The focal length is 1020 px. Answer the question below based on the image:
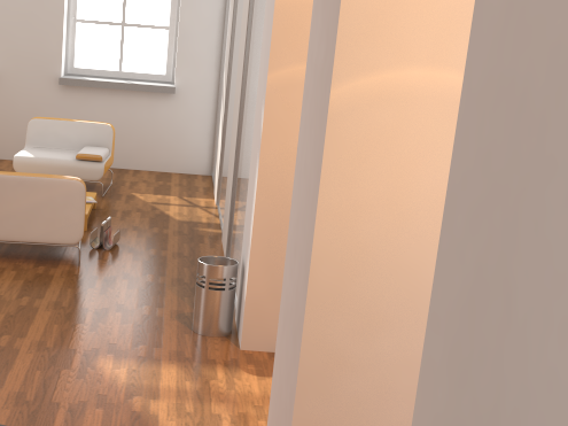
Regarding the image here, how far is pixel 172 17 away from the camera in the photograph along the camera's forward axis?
11951mm

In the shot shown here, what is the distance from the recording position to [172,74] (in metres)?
12.1

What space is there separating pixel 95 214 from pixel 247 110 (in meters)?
2.62

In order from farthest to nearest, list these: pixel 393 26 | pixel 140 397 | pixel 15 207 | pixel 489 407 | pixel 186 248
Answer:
pixel 186 248 > pixel 15 207 > pixel 140 397 > pixel 393 26 > pixel 489 407

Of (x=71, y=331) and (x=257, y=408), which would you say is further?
(x=71, y=331)

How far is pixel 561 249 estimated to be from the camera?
134 cm

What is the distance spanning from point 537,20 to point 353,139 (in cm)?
191

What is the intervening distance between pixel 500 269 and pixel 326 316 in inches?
78.7

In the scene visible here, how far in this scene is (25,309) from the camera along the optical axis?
6.31 meters

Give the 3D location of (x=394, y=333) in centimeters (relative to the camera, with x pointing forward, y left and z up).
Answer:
(357, -38, -42)

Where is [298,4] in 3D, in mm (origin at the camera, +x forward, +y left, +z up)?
(5634, -74, 1127)

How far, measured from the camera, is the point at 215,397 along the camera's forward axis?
521 centimetres

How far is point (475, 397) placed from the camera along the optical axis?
1.62m

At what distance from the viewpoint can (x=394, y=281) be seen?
353 centimetres

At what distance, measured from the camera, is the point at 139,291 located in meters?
6.99

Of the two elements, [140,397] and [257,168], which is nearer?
[140,397]

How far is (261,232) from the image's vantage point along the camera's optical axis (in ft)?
19.3

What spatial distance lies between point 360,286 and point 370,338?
19 centimetres

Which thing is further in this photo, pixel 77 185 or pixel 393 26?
pixel 77 185

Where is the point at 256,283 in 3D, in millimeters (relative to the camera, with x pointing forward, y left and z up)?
(5925, 161, -408)

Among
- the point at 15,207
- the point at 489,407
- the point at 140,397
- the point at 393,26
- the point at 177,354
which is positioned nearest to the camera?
the point at 489,407

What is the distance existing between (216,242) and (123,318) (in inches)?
94.4

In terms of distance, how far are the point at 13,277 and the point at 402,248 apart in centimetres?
418
